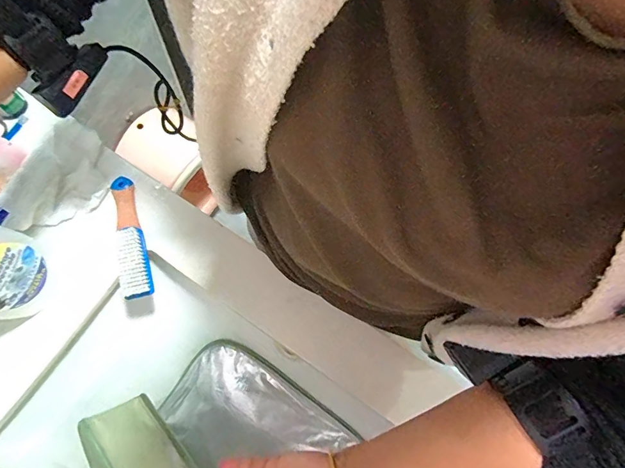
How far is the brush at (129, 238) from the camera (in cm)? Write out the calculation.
Edges: (120, 176), (137, 299)
Physical size parallel to the image plane ≈ 15.6 cm
Size in pixels = sqrt((137 - 120)^2 + (299 - 176)^2) = 124 px
Focal length ≈ 410 px
Distance = focal length * physical size / size in pixels = 410 * 15.6 / 124 = 51.6 cm
